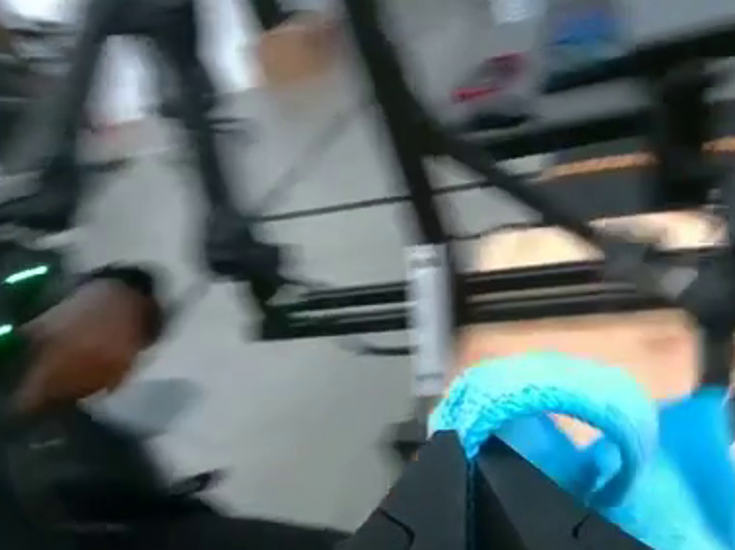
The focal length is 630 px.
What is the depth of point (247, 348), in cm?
238.0
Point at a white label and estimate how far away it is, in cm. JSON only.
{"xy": [424, 255], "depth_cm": 63.9}
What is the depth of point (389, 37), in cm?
52.0
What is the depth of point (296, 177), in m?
3.454
